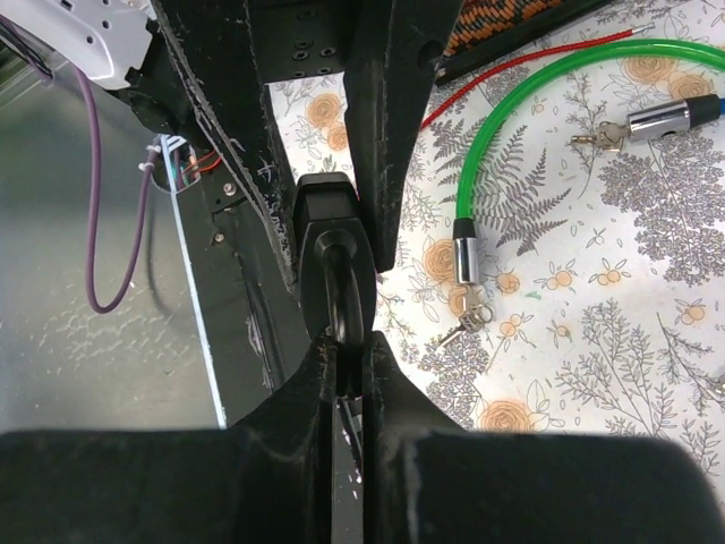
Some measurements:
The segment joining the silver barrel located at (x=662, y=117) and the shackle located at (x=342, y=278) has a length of 356 millimeters.
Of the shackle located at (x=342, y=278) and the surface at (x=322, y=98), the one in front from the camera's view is the shackle located at (x=342, y=278).
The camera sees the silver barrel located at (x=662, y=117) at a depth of 379 millimeters.
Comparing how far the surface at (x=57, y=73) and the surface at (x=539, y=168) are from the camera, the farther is the surface at (x=57, y=73).
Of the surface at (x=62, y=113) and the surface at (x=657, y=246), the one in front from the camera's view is the surface at (x=657, y=246).
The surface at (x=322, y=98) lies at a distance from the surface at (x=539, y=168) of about 241 millimeters.
